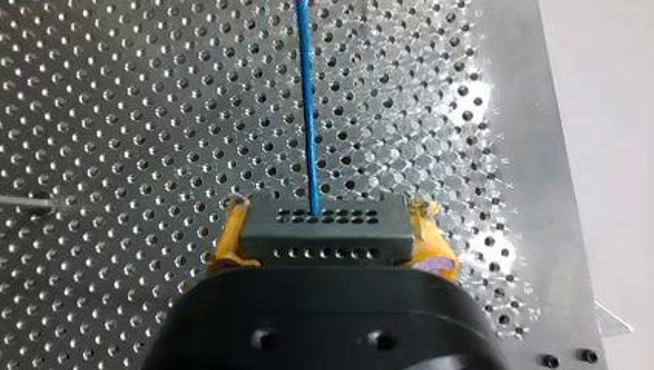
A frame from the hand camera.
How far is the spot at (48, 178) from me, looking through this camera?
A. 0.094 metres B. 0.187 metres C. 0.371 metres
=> C. 0.371 metres
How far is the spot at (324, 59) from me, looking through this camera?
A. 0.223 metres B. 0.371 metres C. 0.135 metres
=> B. 0.371 metres
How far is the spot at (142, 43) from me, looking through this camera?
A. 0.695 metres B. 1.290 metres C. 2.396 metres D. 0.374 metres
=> D. 0.374 metres
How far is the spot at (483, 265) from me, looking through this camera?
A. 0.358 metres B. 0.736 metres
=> A. 0.358 metres
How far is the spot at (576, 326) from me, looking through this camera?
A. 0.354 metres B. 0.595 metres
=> A. 0.354 metres
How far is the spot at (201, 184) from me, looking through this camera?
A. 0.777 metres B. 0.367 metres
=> B. 0.367 metres
